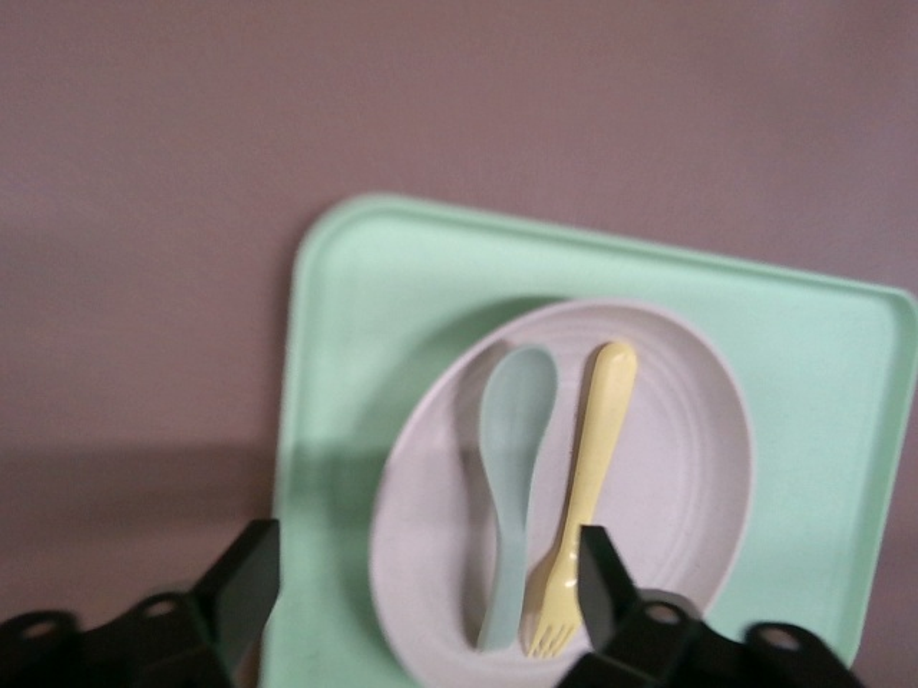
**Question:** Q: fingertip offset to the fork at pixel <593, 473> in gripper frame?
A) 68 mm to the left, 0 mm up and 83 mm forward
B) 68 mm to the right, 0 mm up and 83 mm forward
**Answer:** B

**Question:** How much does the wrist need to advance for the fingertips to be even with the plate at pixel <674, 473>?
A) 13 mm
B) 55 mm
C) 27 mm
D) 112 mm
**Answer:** D

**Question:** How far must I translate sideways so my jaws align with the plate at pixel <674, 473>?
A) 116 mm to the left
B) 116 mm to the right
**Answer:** B

